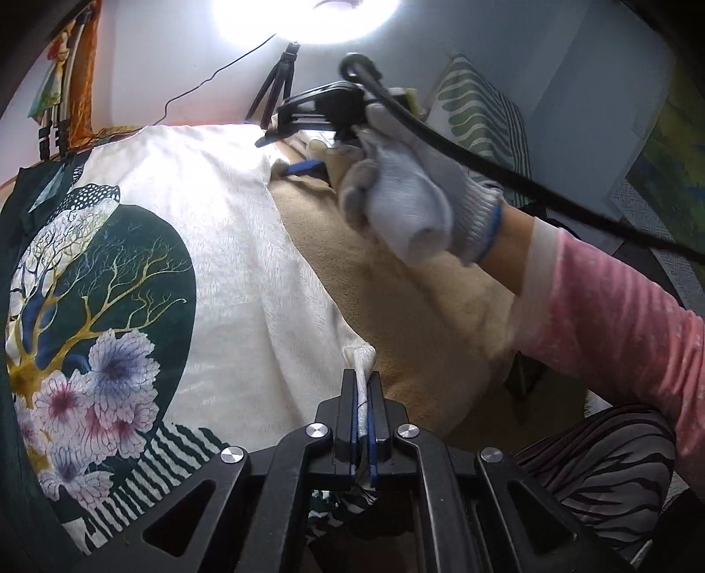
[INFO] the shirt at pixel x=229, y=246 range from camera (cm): 20
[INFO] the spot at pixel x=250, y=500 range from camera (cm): 6
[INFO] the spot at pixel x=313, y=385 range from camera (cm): 16
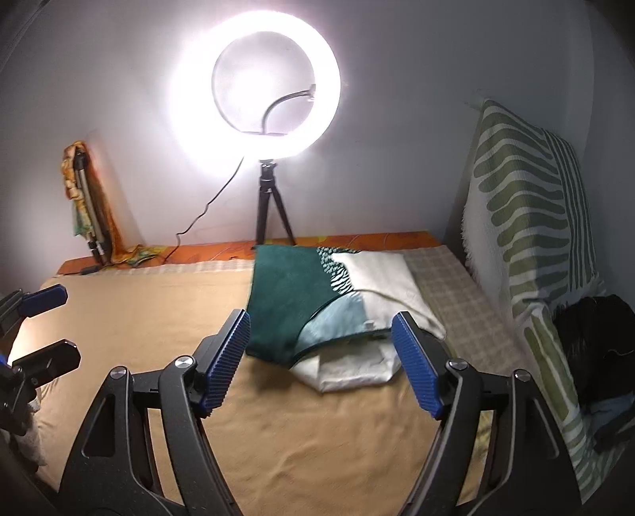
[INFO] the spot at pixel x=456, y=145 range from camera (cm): 50
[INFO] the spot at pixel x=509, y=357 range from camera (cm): 32
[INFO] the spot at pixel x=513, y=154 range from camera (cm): 40
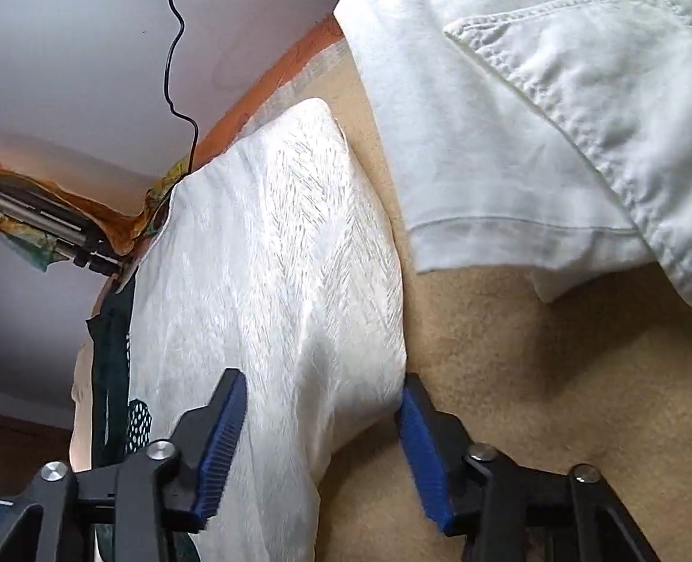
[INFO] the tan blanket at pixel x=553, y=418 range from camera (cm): 9
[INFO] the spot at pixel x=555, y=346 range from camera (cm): 9
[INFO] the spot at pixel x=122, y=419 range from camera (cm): 30
